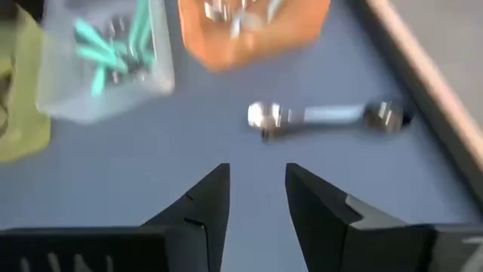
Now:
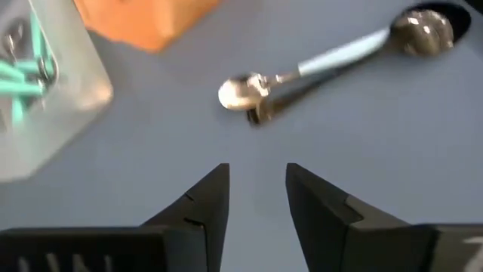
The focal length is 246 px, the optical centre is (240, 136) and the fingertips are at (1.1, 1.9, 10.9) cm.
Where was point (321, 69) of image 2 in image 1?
[317, 119]
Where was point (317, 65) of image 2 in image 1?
[315, 116]
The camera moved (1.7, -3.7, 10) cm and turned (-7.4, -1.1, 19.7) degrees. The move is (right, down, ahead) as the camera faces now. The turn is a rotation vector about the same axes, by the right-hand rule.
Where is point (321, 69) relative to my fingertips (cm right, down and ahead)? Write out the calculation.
Same point in image 1: (317, 119)
Lens distortion: small
With the camera's turn undone = (317, 119) rotated by (7.4, 1.1, -19.7) degrees = (308, 60)
Shift in x = 308 - 321 = -13 px
Pixels from centre = 308 - 240 = 68 px
Depth = (focal length * move right - pixels from centre * move ahead) / shift = (246 * 1.7 - 68 * 10) / (-13) = (418.2 - 680) / (-13) = -261.8 / (-13) = 20.1 cm
Right of the camera = (x - centre x) * depth / focal length = (321 - 240) * 20.1 / 246 = 6.6 cm
Down from the camera = (y - centre y) * depth / focal length = (69 - 136) * 20.1 / 246 = -5.5 cm
From the fingertips = (right, down, depth) - fingertips = (6.6, -5.5, 20.1) - (1.1, 1.9, 10.9) = (5.5, -7.4, 9.2) cm
Between the fingers? no
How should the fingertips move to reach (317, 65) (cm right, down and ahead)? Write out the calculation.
Same point in image 1: (315, 116)
Lens distortion: small
With the camera's turn undone = (315, 116) rotated by (7.4, 1.1, -19.7) degrees = (305, 58)
Shift in x = 305 - 317 = -12 px
Pixels from centre = 305 - 240 = 65 px
Depth = (focal length * move right - pixels from centre * move ahead) / shift = (246 * 1.7 - 65 * 10) / (-12) = (418.2 - 650) / (-12) = -231.8 / (-12) = 19.3 cm
Right of the camera = (x - centre x) * depth / focal length = (317 - 240) * 19.3 / 246 = 6.0 cm
Down from the camera = (y - centre y) * depth / focal length = (65 - 136) * 19.3 / 246 = -5.6 cm
From the fingertips = (right, down, depth) - fingertips = (6.0, -5.6, 19.3) - (1.1, 1.9, 10.9) = (4.9, -7.5, 8.4) cm
Between the fingers? no
